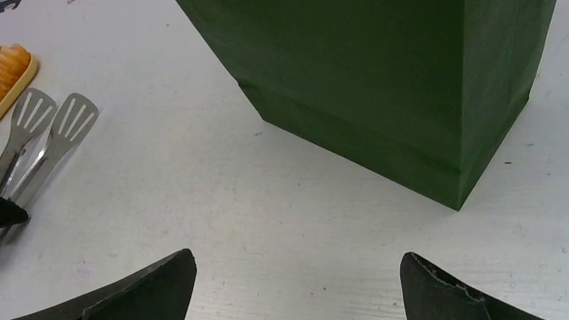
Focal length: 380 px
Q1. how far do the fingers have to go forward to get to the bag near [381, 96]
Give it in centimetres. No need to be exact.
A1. Counting only the direction the gripper points, the bag near [381, 96] is ahead of the jaw tips by 10 centimetres.

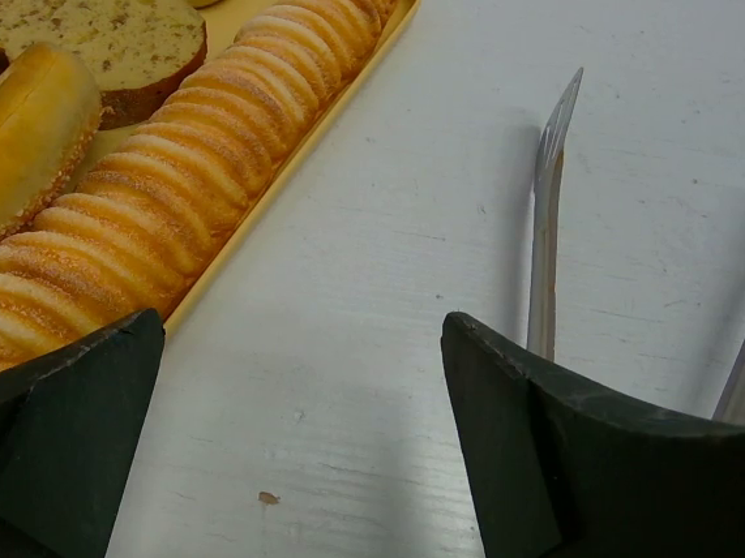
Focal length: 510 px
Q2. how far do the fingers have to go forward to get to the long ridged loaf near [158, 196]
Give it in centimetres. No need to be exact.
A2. Counting only the direction the gripper points, the long ridged loaf near [158, 196] is ahead of the jaw tips by 6 centimetres.

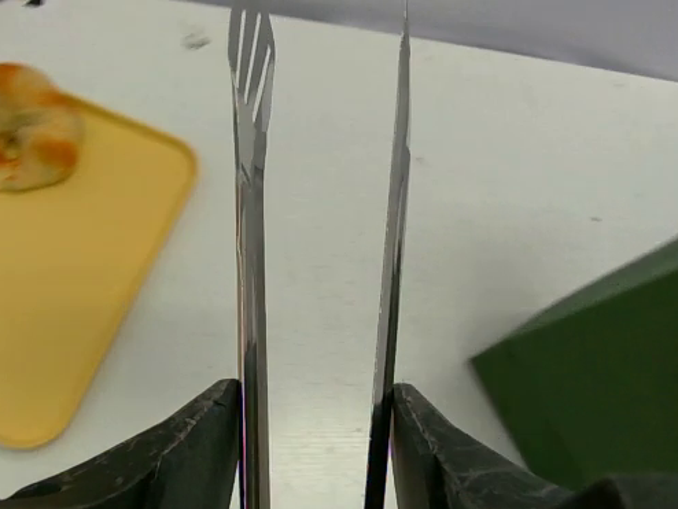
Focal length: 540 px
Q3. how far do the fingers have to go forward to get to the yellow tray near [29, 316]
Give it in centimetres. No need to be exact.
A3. Counting only the direction the gripper points, the yellow tray near [29, 316] is ahead of the jaw tips by 21 centimetres.

